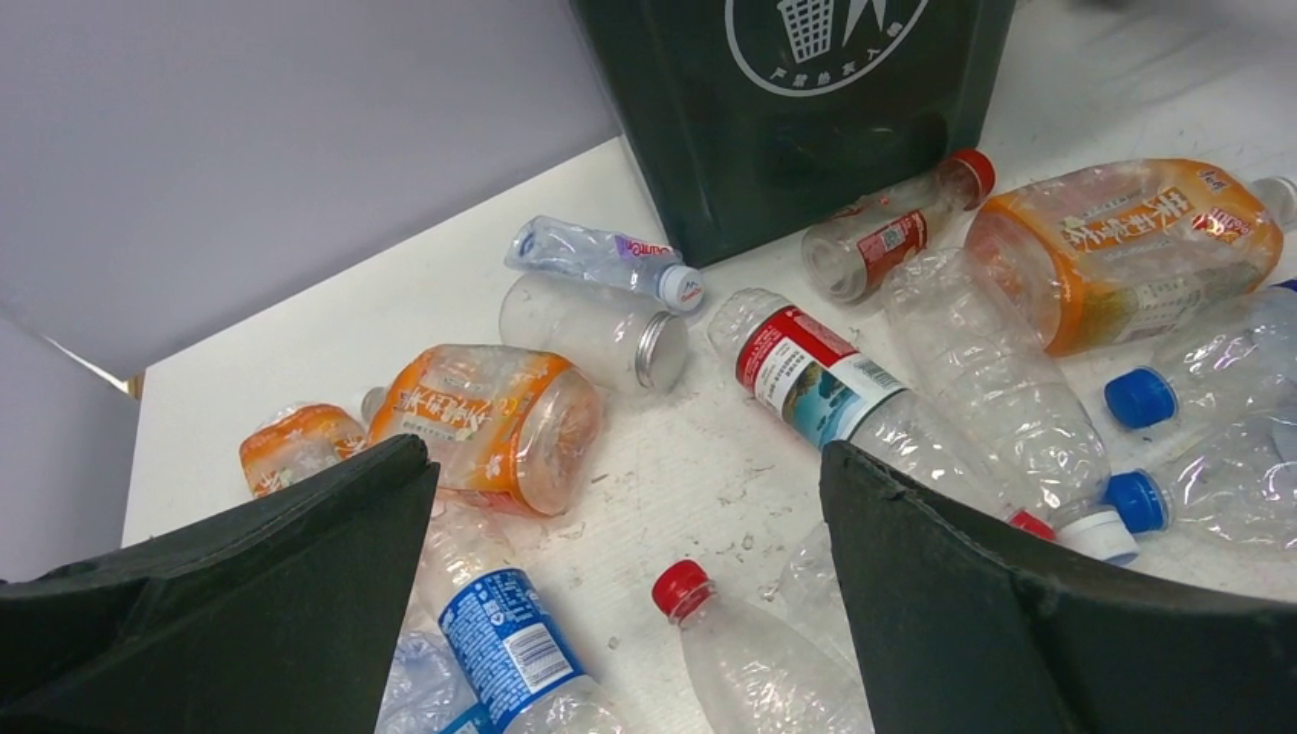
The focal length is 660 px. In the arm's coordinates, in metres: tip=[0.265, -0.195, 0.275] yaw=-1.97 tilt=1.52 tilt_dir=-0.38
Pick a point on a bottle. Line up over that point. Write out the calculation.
Bottle: pixel (597, 256)
Where the gripper would land: (745, 664)
Offset right in the image ≈ -0.100 m
Offset up in the image ≈ 0.320 m
Image right, in the arm's axes = (cos(yaw), sin(yaw)) = (cos(-1.97), sin(-1.97)) = (-0.389, -0.921)
Image up, in the arm's axes = (-sin(yaw), cos(yaw)) = (0.921, -0.389)
Move = offset right × image right + offset up × image up = -0.100 × (-0.389, -0.921) + 0.320 × (0.921, -0.389) = (0.334, -0.032) m
New position = tip + move = (0.265, -0.195) + (0.334, -0.032) = (0.599, -0.227) m
Length of the move = √(0.334² + (-0.032)²) = 0.336 m
Lined up before moving (within 0.02 m)? 0.336 ≥ 0.02, so no
